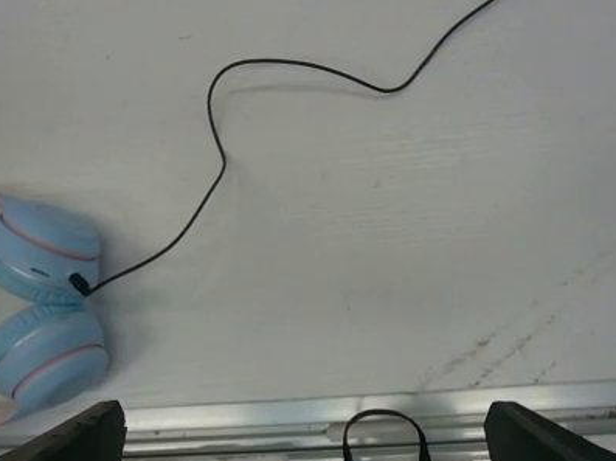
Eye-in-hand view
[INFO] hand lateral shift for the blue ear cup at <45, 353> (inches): left by 6.8
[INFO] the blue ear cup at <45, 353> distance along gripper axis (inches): 6.7
